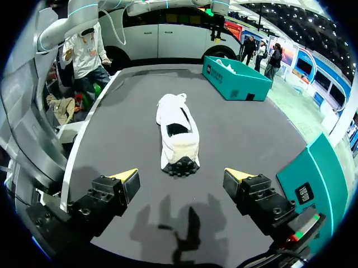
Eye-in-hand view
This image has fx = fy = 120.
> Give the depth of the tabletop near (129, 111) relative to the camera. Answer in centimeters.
about 43.0 centimeters
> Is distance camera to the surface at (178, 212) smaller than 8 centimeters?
nope
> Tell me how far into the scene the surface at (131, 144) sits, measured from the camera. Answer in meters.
about 0.323 meters
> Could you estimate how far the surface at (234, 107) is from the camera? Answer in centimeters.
about 49.3 centimeters
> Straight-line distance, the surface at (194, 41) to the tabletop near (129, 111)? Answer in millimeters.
about 2481 millimeters
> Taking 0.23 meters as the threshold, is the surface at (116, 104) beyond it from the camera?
yep
